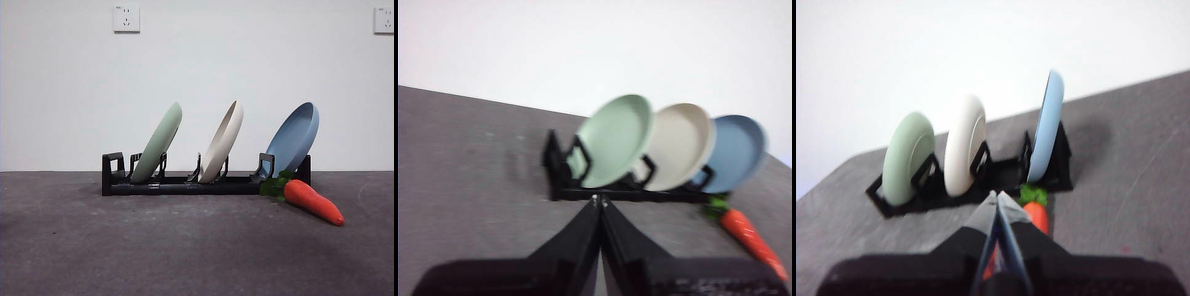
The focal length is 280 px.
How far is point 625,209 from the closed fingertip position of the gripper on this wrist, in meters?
0.38

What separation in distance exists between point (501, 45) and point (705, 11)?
1.861 ft

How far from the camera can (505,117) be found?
2.307ft

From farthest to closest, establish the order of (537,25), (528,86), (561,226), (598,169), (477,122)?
(528,86) → (537,25) → (477,122) → (598,169) → (561,226)

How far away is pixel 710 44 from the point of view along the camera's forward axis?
85.7cm

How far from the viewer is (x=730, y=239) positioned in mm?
516

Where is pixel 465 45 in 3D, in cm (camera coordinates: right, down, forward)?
(-31.9, -24.5, 66.9)

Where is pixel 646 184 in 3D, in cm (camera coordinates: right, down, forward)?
(9.0, 7.0, 53.6)

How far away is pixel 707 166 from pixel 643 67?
0.39m

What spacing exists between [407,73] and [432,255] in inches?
20.50

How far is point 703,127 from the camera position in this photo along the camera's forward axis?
1.764 ft

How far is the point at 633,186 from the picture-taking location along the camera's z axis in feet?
1.77

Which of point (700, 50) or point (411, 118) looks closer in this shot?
point (411, 118)

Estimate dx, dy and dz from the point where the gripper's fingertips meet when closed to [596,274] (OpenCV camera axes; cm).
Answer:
(-0.1, 2.5, -1.7)

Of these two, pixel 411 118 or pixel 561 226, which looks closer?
pixel 561 226

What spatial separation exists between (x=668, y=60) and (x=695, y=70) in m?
0.10

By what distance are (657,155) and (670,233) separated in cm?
16.9

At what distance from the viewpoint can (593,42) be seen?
0.76 m

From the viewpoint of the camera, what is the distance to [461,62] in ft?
2.25

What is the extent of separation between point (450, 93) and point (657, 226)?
60.2 centimetres

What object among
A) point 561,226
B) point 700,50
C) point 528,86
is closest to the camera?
point 561,226

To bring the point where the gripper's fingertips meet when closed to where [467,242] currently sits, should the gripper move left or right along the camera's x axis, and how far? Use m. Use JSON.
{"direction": "left", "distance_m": 0.168}

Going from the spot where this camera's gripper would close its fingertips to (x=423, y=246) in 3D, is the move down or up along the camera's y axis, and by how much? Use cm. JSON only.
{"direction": "down", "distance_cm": 8.9}

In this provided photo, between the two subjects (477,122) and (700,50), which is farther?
(700,50)

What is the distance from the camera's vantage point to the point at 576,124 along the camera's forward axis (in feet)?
2.65

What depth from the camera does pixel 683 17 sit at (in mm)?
789

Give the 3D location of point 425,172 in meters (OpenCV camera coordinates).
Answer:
(-0.273, 0.039, 0.441)
